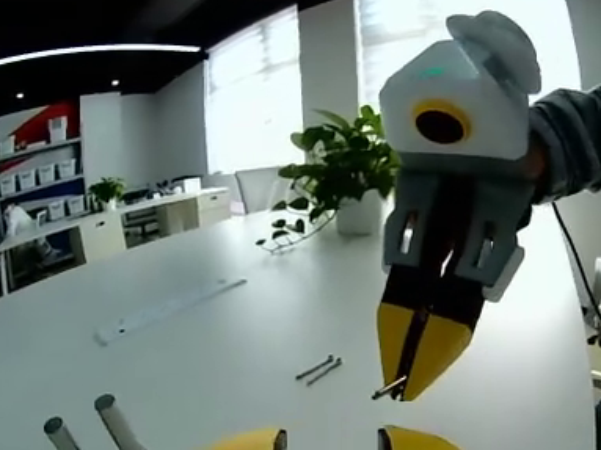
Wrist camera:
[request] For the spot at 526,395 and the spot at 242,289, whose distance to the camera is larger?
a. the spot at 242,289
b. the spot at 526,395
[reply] a
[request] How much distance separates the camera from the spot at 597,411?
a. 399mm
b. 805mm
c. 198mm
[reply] c
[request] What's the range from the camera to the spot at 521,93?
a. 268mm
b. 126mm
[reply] b
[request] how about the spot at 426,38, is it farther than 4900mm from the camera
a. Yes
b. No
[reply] b
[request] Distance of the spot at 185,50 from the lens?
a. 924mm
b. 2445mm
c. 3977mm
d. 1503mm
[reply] c
